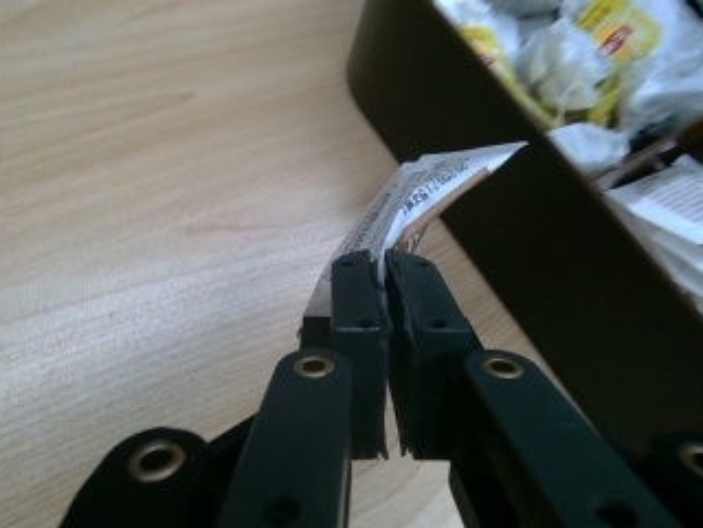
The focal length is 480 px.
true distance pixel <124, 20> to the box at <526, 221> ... 18.0 cm
